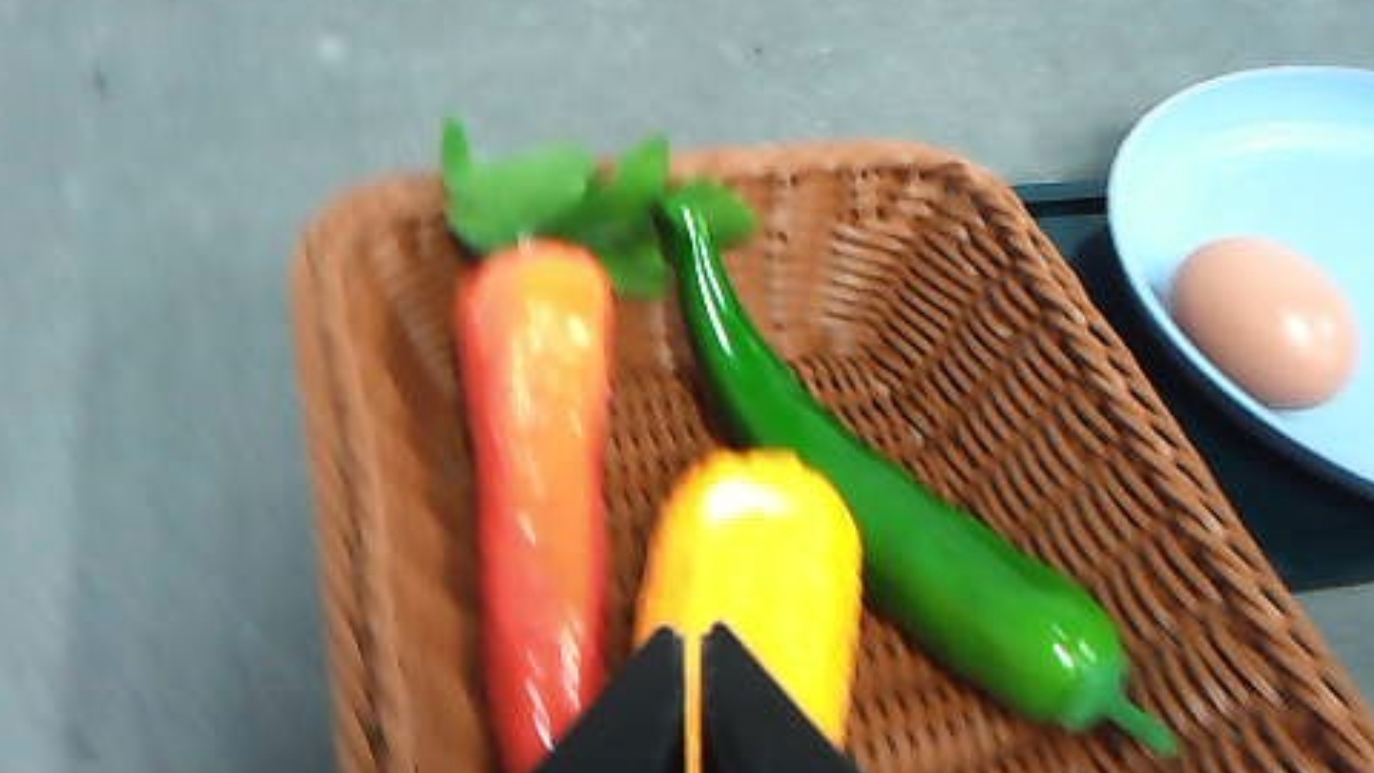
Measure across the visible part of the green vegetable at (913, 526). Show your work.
Physical span ≈ 14.8 cm
Endpoints: (679, 284), (1099, 719)
Apparent span = √((1099 - 679)² + (719 - 284)²) = 605 px
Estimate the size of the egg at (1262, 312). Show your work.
Physical span ≈ 5.9 cm
Endpoints: (1194, 253), (1344, 382)
Apparent span = √((1344 - 1194)² + (382 - 253)²) = 198 px
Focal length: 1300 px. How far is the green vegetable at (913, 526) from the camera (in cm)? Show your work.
Distance from the camera = focal length · physical span / apparent span = 1300 · 14.8 / 605 = 31.8 cm
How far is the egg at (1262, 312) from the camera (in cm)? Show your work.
Distance from the camera = focal length · physical span / apparent span = 1300 · 5.9 / 198 = 38.7 cm
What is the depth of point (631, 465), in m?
0.350
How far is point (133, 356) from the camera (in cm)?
37.4
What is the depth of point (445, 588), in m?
0.292
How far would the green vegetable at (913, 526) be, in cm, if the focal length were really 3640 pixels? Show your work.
Distance from the camera = focal length · physical span / apparent span = 3640 · 14.8 / 605 = 89.0 cm
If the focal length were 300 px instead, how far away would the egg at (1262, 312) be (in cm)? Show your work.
Distance from the camera = focal length · physical span / apparent span = 300 · 5.9 / 198 = 8.9 cm
